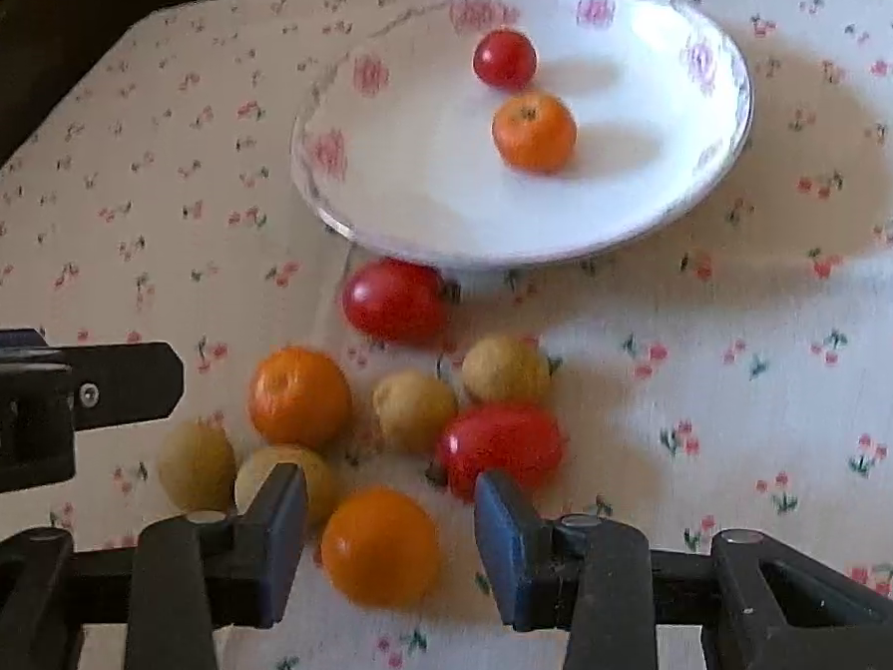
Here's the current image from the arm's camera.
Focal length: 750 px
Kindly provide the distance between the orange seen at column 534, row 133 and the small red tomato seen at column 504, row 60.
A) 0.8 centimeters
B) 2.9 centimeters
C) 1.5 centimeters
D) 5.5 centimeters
D) 5.5 centimeters
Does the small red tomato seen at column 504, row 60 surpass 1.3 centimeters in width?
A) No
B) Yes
B) Yes
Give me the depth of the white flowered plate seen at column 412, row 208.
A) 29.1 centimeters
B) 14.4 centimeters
A) 29.1 centimeters
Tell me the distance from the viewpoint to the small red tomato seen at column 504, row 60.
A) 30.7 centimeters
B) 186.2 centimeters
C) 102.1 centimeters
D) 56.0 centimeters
A) 30.7 centimeters
